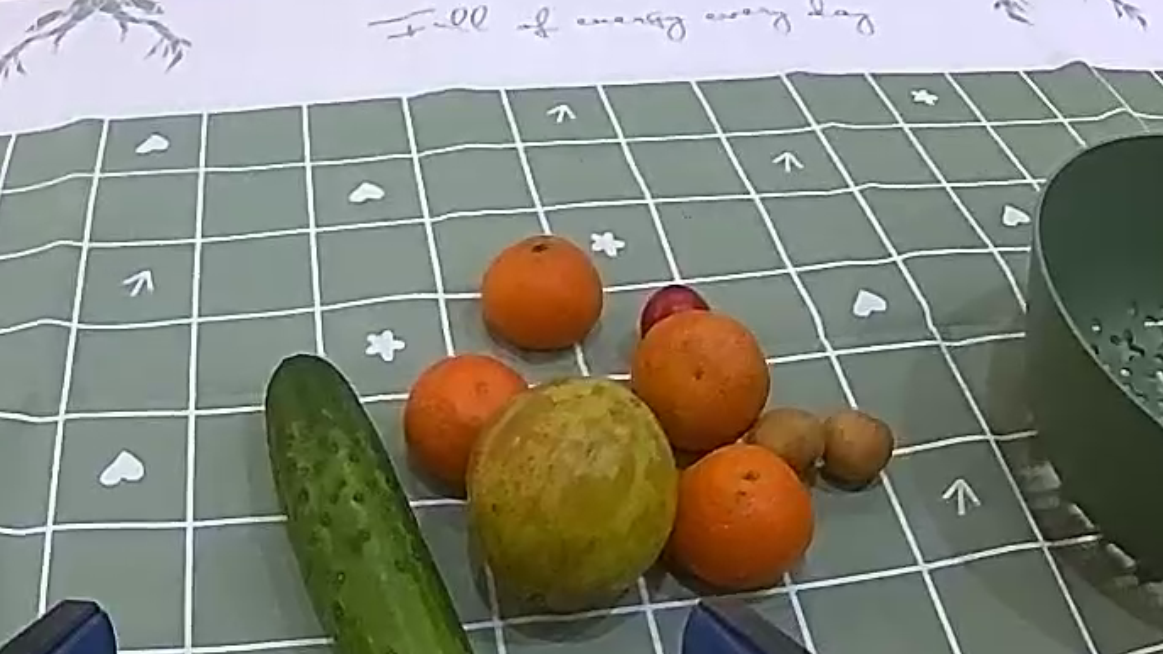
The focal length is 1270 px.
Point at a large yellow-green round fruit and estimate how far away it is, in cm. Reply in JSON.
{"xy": [574, 463], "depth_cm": 35.1}
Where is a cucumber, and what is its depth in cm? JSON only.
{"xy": [386, 609], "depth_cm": 34.7}
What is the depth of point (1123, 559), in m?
0.381
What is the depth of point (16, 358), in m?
0.470
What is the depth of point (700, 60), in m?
0.621
